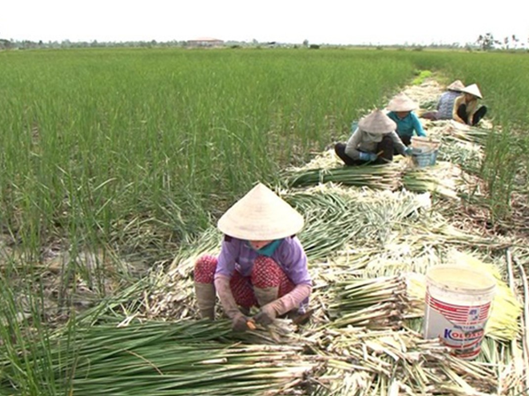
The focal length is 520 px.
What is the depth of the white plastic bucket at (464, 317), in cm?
157.4
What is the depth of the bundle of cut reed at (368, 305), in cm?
181.0
